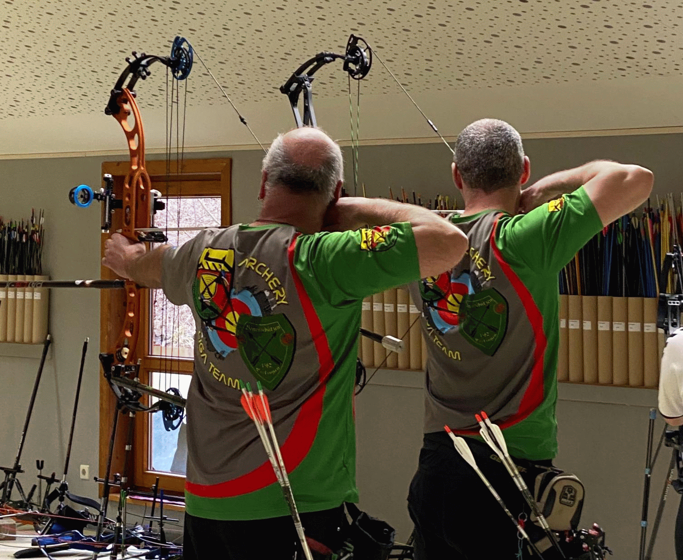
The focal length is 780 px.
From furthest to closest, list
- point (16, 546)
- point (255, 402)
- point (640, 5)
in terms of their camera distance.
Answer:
point (16, 546) > point (640, 5) > point (255, 402)

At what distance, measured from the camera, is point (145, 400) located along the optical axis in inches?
182

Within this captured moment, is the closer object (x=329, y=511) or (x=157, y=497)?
(x=329, y=511)

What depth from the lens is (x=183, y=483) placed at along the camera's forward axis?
444cm

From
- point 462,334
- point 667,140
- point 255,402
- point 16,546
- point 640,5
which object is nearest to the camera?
point 255,402

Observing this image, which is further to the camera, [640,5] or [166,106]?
[166,106]

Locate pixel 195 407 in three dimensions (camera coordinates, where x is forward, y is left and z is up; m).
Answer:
(1.62, 0.30, -0.27)

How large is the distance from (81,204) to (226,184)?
1.86 m

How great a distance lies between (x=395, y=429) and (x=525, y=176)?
223 cm

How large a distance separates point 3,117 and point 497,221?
11.3ft

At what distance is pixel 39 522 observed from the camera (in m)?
4.16

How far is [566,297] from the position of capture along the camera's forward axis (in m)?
3.43

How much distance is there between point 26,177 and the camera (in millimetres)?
4824

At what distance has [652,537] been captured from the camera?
2957mm

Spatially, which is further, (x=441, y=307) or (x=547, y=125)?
(x=547, y=125)

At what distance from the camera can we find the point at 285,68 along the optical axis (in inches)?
124

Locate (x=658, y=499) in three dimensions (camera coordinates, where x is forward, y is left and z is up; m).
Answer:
(3.34, -1.36, -0.95)

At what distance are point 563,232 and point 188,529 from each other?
3.27 ft

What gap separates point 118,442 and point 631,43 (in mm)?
3504

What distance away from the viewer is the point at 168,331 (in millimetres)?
4551

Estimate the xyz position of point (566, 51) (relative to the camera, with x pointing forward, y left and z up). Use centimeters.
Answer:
(269, -78, 79)

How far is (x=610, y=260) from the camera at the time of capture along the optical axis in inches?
131

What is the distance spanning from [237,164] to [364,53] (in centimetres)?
192
